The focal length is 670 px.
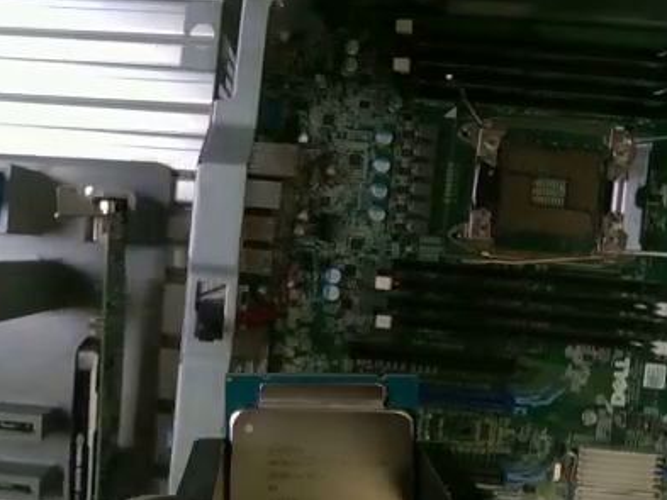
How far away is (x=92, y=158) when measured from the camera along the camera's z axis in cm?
38.8

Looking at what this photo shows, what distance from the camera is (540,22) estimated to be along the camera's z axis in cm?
37.9

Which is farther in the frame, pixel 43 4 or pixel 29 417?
pixel 43 4

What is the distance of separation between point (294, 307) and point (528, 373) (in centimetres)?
13.4

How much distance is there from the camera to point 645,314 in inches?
14.89

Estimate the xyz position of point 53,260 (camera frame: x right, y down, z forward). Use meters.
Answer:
(-0.166, 0.006, 0.381)

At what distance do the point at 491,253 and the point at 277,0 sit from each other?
0.630 ft

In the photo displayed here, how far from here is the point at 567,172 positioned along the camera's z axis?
1.246 feet

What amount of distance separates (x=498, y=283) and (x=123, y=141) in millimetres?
231

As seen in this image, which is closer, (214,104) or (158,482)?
(214,104)

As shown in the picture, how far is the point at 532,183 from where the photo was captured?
37.9 cm

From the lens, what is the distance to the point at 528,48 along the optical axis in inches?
14.90

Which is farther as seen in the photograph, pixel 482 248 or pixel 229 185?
pixel 482 248

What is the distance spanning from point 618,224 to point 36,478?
35.1 centimetres

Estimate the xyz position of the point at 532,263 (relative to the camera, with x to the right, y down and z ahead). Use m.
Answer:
(0.108, 0.008, 0.378)

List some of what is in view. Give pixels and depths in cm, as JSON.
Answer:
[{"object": "cpu", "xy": [321, 490], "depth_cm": 13.6}]

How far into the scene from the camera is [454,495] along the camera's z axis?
116mm

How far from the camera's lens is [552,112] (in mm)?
380
